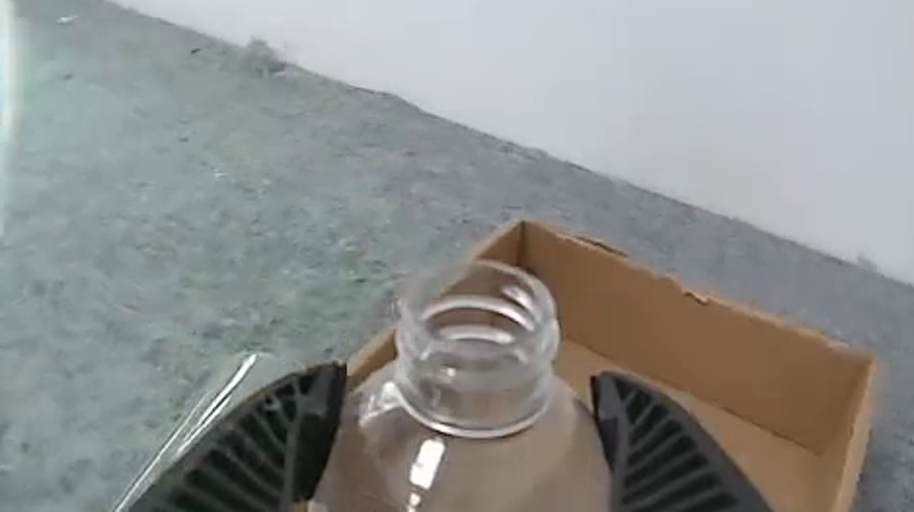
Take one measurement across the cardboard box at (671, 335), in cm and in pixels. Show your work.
True span ≈ 16.7 cm
Opposite edges: (522, 222), (856, 475)
Span in the image = √((856 − 522)² + (475 − 222)²) = 419 px
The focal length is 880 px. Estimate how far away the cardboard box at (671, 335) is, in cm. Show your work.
Depth = focal length × true span ÷ span in the image = 880 × 16.7 ÷ 419 = 35.1 cm
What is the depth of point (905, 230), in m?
0.487
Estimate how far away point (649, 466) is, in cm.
10.4
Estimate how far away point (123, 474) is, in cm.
31.4
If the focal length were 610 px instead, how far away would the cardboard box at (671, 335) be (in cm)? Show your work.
Depth = focal length × true span ÷ span in the image = 610 × 16.7 ÷ 419 = 24.3 cm
